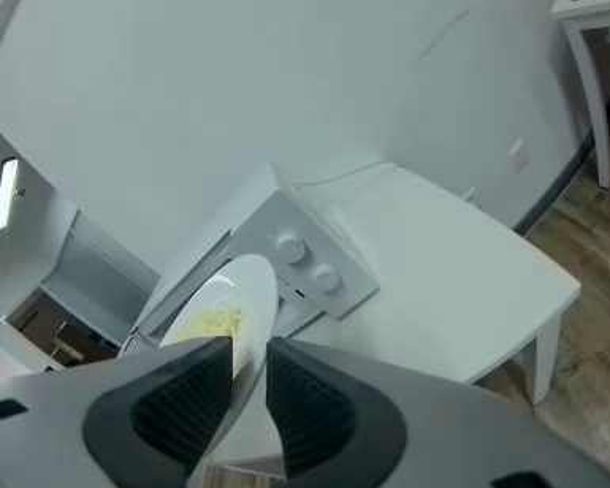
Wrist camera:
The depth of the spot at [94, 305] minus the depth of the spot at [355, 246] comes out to 2662 millimetres.
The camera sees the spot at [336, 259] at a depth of 370 millimetres.
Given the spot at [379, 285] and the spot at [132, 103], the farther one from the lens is the spot at [132, 103].
